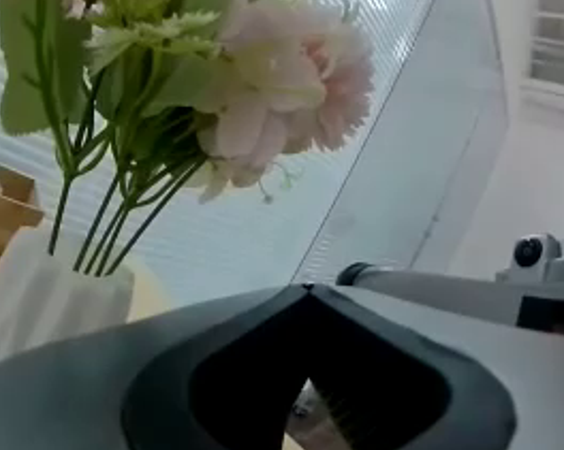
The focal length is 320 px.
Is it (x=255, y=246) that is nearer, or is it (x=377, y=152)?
(x=255, y=246)

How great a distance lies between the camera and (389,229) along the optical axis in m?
1.38

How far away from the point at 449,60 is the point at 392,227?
0.78 meters

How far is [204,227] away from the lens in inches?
28.94

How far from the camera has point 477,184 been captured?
7.206 feet

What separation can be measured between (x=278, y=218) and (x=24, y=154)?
0.60 m

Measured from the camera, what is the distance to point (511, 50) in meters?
1.71

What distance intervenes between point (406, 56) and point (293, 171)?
1.913 ft

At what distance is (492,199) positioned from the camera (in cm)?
243.4

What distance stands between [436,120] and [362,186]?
55.9 centimetres

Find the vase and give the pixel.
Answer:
[41,293]

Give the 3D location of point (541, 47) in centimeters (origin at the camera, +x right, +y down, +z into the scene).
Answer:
(241.6, -149.5, 212.4)

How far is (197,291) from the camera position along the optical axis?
0.81 meters

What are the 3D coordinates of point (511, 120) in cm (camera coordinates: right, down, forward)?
(207.6, -84.1, 239.1)

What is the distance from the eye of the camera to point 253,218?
2.685 feet

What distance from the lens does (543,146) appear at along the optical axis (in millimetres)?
2307

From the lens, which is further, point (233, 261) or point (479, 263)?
point (479, 263)

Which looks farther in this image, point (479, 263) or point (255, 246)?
point (479, 263)
